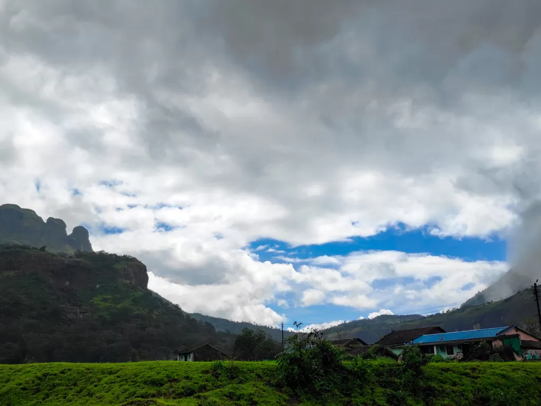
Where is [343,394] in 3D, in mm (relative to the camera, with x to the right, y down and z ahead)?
(3510, 9350, 20889)

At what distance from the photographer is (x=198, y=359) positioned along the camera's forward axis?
59694mm

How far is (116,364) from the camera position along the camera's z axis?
24.6 metres

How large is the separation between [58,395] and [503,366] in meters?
24.6

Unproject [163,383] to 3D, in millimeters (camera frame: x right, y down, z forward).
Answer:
(-5329, 8983, 20712)

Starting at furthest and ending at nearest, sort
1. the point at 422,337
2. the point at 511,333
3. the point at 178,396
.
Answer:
the point at 422,337
the point at 511,333
the point at 178,396

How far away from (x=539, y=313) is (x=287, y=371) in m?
36.0

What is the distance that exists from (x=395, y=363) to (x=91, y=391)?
54.0 ft

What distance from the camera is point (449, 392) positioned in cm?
2207

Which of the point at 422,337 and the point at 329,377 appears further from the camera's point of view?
the point at 422,337

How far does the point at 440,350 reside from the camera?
2091 inches

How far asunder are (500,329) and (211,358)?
3853cm

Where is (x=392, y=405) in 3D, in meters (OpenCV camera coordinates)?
(5.67, 9.53, 20.22)

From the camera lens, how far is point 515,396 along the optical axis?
2152 centimetres

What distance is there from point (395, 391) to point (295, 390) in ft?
16.9

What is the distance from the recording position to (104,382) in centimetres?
2111

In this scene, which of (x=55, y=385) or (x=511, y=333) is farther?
(x=511, y=333)

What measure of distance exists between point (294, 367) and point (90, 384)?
1050 centimetres

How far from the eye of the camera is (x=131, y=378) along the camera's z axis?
2133 centimetres

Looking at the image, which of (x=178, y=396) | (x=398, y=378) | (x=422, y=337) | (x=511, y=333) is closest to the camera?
(x=178, y=396)

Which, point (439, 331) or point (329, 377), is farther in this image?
point (439, 331)

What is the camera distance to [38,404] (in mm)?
19486

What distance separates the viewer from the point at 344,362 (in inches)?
949
